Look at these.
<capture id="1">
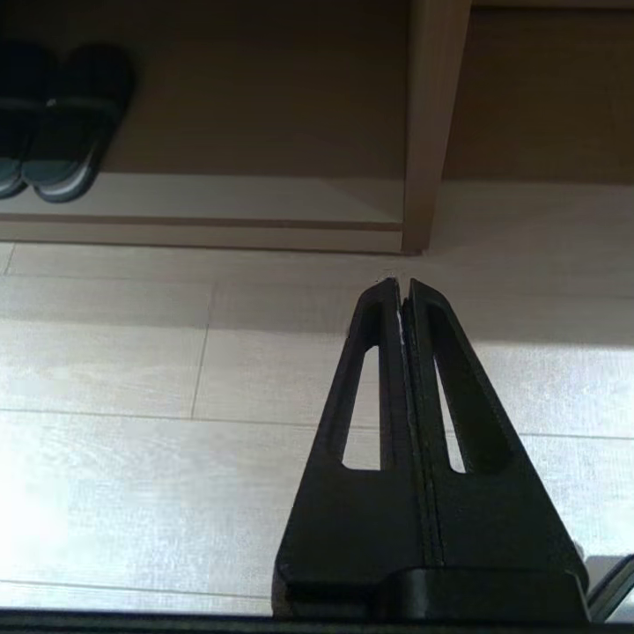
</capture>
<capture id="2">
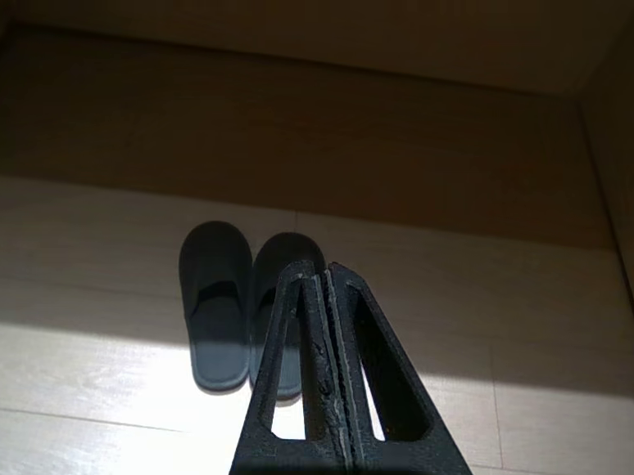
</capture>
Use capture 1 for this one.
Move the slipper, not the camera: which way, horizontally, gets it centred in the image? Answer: right
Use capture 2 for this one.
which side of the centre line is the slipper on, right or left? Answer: left
